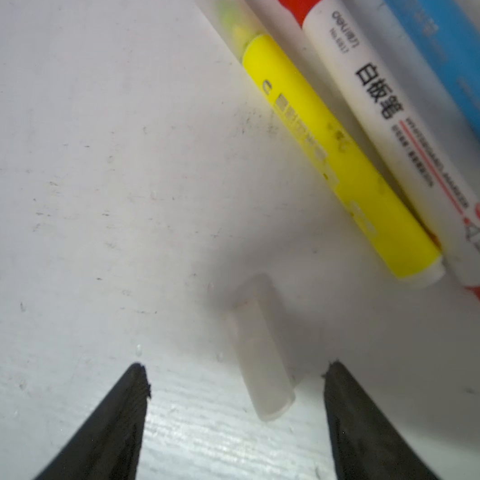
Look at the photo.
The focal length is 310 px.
(1) An instruction says 'move ___ from the yellow pen near [335, 158] to reach the blue pen near [453, 54]' in the camera's view. Which word would make it wrong, left or right?
Solution: left
(2) If things can only be pushed rightward in the camera's view, which of the white-barrelled pen near [396, 123] or the loose translucent pen cap near [258, 351] should be pushed to widen the gap between them?
Solution: the white-barrelled pen
(3) Printing this photo line by line beginning at the top, would the yellow pen near [335, 158] start printing earlier than the blue pen near [453, 54]?
Solution: no
(4) To set a sponge in the same half of the image as the white-barrelled pen near [396, 123], should the robot put it in the left or right half?
Solution: right
